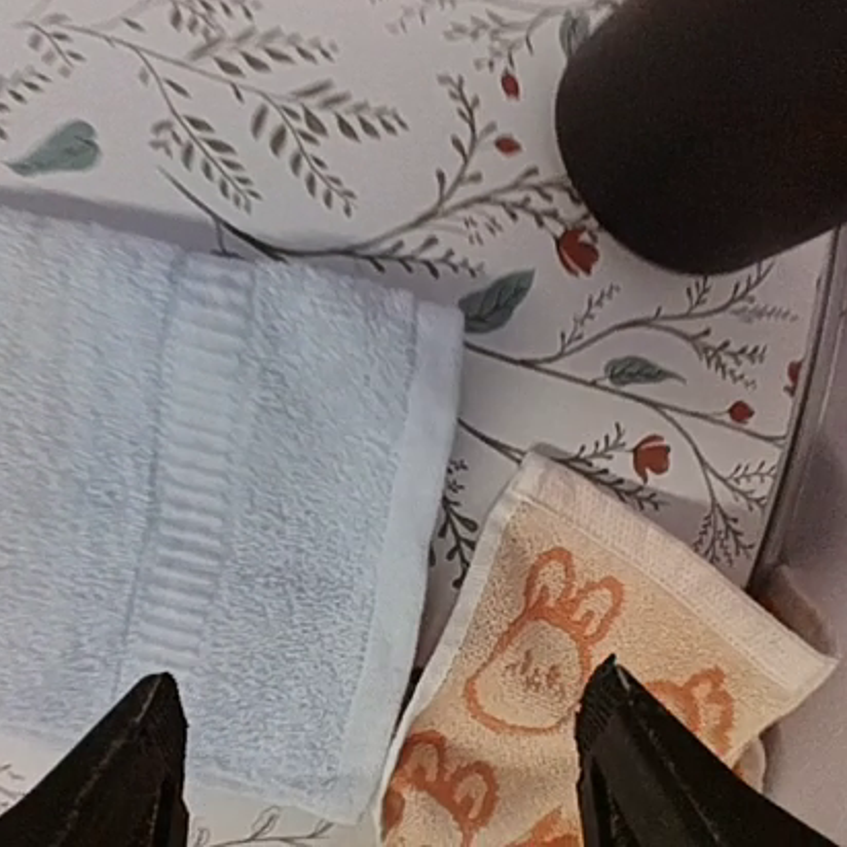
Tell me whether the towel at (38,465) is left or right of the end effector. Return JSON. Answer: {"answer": "left"}
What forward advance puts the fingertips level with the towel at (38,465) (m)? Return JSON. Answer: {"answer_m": 0.100}
